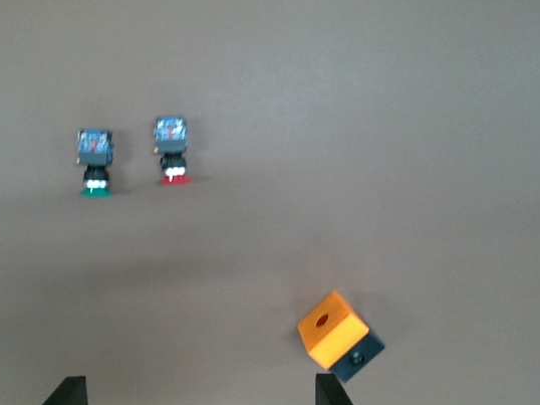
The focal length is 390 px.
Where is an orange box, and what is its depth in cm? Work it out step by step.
Location: (332, 328)
Edge pixels: (307, 351), (352, 310)
Apparent size = sqrt((352 - 307)^2 + (351 - 310)^2) = 61 px
True size ≈ 7.5 cm
Depth = focal length * true size / apparent size = 390 * 7.5 / 61 = 48.0 cm
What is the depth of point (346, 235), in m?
0.51
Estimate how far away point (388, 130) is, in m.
0.48
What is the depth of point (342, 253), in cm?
51.6
